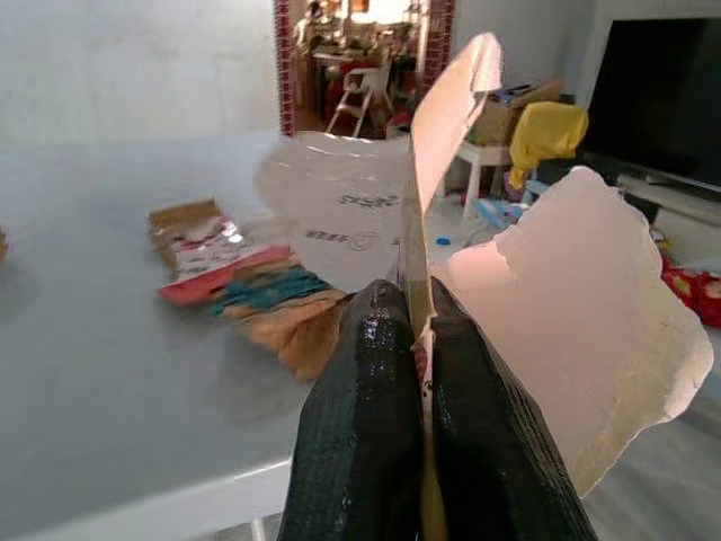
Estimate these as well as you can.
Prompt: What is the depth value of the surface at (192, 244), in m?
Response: I'd estimate 0.435 m.

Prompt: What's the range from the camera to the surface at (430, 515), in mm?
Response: About 61 mm from the camera.

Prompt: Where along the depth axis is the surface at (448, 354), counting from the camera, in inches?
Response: 2.6 in or so.

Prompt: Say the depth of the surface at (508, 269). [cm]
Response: I'd say 13.2 cm.

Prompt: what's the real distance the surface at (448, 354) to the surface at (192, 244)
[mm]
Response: Looks like 409 mm.

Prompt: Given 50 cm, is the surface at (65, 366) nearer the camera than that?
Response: yes

